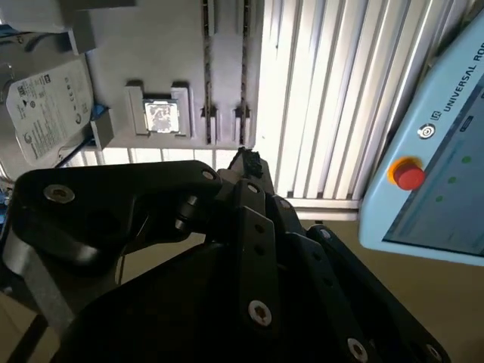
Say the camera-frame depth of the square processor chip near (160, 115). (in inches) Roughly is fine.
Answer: Estimated at 12 inches.
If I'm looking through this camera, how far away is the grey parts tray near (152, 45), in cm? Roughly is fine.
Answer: Looks like 29 centimeters.
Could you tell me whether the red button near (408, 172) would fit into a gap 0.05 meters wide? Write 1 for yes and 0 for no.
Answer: 1
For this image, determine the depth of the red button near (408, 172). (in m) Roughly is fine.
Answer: Approximately 0.32 meters.
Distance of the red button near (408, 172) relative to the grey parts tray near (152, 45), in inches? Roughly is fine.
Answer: My estimate is 11 inches.
